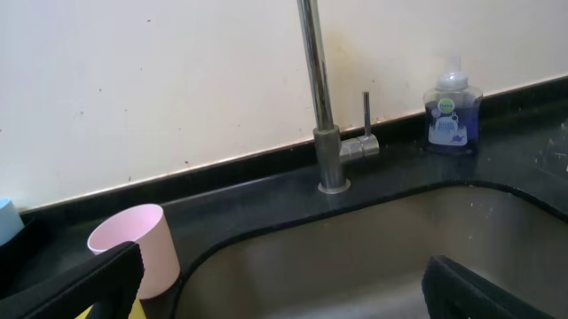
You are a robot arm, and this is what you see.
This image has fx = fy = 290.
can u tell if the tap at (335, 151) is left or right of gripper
right

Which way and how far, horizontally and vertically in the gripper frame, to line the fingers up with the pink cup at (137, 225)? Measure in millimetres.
left by 173 and down by 148

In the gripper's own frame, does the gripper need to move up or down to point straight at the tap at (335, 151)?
down

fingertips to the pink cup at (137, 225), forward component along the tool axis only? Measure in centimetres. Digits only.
19

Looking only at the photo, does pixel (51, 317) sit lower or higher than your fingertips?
lower

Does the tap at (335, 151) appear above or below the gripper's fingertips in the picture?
above

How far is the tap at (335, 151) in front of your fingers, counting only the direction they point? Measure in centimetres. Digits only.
31

